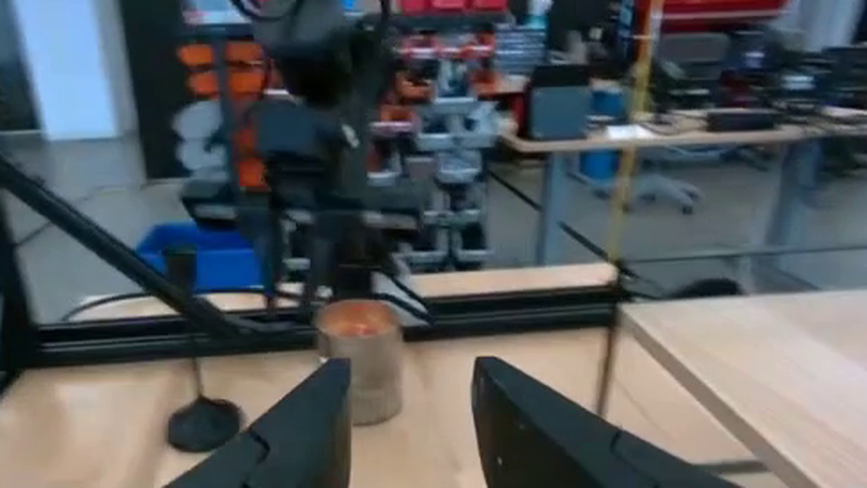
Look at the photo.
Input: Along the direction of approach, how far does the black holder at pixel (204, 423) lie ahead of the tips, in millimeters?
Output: 329 mm
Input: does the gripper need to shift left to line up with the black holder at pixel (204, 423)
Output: Yes
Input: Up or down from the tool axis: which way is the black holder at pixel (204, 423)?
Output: Down
